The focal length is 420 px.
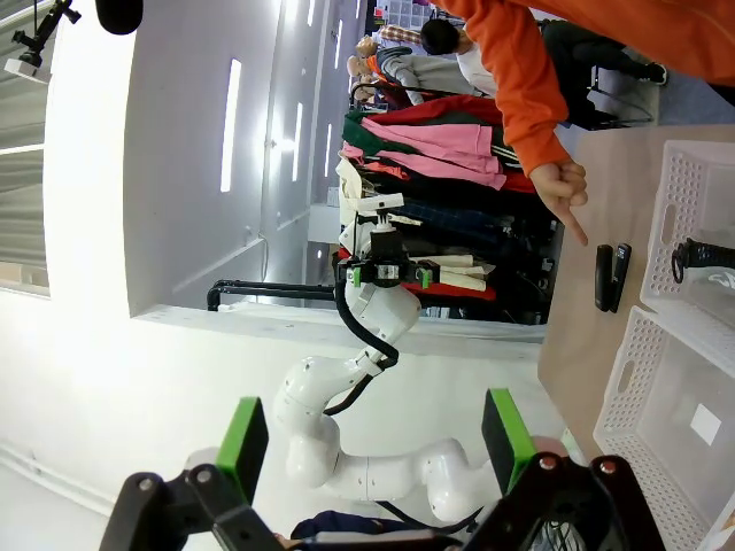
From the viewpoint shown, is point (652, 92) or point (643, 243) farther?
point (652, 92)

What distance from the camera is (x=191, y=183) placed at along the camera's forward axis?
2.48 metres

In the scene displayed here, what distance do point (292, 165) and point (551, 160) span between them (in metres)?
4.29

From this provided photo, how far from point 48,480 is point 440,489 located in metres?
3.12

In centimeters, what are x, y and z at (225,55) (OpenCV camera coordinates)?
(-106.5, -166.8, 264.7)

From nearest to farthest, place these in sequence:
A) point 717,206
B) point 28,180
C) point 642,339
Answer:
1. point 717,206
2. point 642,339
3. point 28,180

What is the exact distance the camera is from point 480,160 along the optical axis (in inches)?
64.96

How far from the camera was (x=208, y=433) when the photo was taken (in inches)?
78.12

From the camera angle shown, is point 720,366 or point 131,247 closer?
point 720,366

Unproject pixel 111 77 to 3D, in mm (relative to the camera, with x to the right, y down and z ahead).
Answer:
(-1304, -1030, 1643)

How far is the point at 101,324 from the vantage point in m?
1.93

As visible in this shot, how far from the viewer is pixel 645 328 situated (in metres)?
0.48

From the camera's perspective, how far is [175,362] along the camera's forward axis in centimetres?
192.9

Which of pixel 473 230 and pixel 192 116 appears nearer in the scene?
pixel 473 230

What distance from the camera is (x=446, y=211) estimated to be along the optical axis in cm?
176.3

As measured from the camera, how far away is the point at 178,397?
1964 mm

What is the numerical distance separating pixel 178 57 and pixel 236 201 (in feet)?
4.41

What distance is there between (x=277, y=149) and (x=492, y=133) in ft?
9.52

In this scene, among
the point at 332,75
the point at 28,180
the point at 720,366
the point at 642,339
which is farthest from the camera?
the point at 332,75

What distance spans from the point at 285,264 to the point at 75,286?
272.4 centimetres

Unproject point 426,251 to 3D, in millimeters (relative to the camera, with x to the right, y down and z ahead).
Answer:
(267, -136, 1936)

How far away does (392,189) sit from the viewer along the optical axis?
1802 millimetres

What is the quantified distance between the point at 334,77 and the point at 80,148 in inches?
189.05
